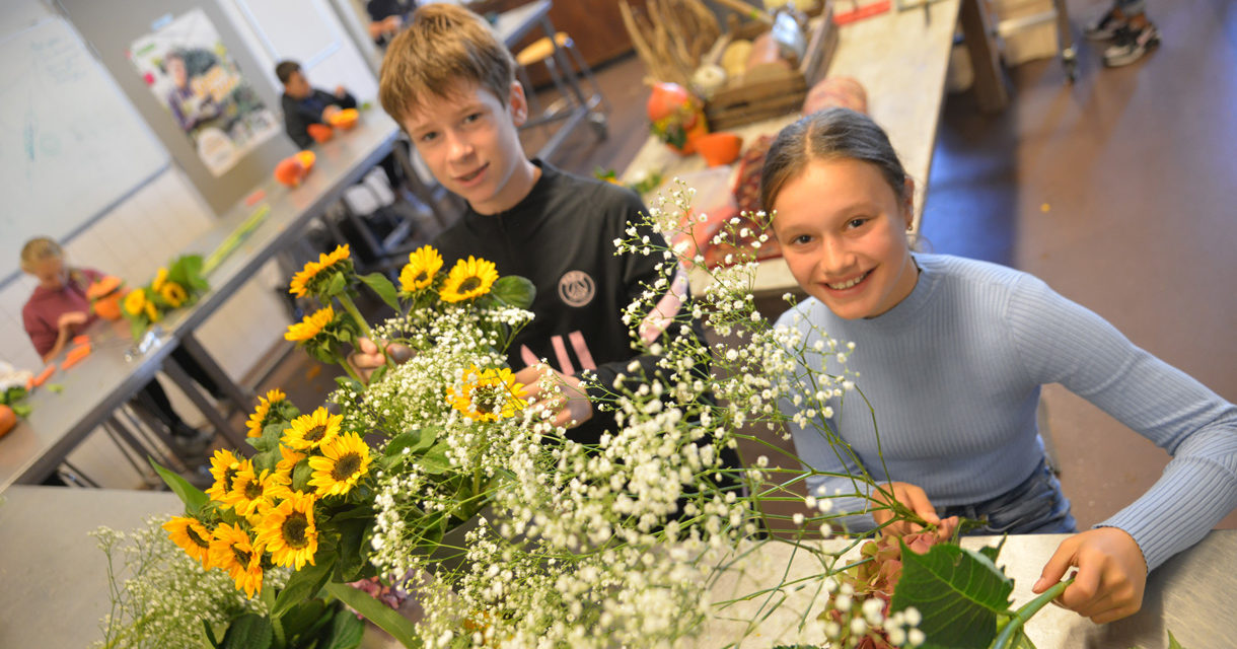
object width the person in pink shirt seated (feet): 1.4
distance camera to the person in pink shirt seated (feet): 11.6
